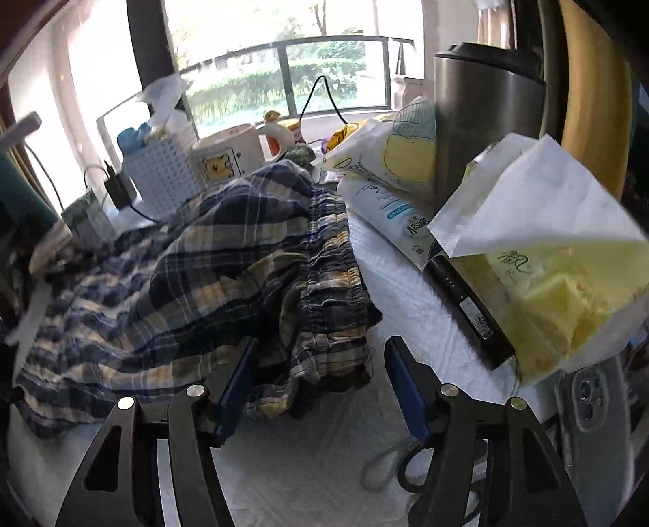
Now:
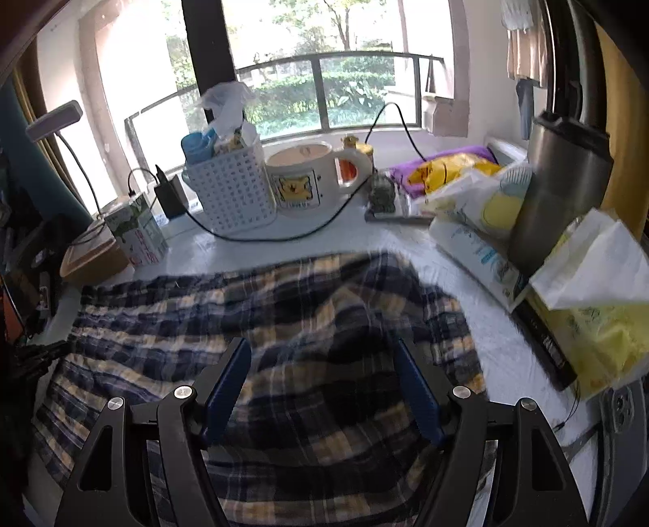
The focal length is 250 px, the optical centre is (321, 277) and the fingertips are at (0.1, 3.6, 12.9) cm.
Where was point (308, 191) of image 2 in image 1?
[229, 169]
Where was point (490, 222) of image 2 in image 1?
[397, 173]
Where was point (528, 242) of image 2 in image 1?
[447, 192]
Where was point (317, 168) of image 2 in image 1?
[236, 146]
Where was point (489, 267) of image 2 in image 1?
[397, 222]
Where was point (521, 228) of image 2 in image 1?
[439, 180]
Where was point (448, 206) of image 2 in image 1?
[346, 162]
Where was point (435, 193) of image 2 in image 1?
[334, 150]
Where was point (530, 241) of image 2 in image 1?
[447, 191]
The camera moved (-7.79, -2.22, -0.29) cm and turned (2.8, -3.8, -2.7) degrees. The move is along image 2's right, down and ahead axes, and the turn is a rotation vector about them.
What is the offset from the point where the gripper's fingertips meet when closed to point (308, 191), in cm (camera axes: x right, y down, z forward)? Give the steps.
In image 1: (229, 169)
Lens distortion: too large to triangulate
Estimated depth: about 30.6 cm
Right of the camera: about -1.7 cm
Down from the camera: about -11.0 cm
Offset = (right, down, depth) - fingertips = (-1.7, -11.0, 30.6) - (0.1, 3.6, 12.9) = (-1.8, -14.6, 17.7) cm
Between the fingers? no
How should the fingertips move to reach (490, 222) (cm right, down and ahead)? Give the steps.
In image 1: (397, 173)
Lens distortion: too large to triangulate
Estimated depth: about 19.1 cm
Right of the camera: about 15.8 cm
Down from the camera: about -5.2 cm
Offset = (right, down, depth) - fingertips = (15.8, -5.2, 19.1) - (0.1, 3.6, 12.9) = (15.7, -8.8, 6.2) cm
Between the fingers? no
